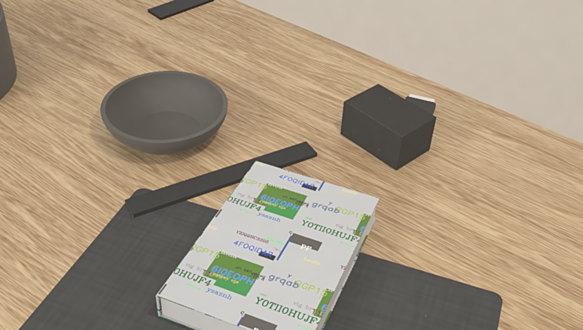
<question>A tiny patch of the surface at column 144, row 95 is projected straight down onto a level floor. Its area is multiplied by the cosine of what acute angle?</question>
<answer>51°</answer>
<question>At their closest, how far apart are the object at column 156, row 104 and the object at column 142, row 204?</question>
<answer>29 millimetres</answer>
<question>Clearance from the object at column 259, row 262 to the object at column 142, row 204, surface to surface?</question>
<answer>5 millimetres</answer>
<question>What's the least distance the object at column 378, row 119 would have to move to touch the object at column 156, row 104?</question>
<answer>116 millimetres</answer>
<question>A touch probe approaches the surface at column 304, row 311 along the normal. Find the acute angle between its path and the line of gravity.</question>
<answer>0°</answer>
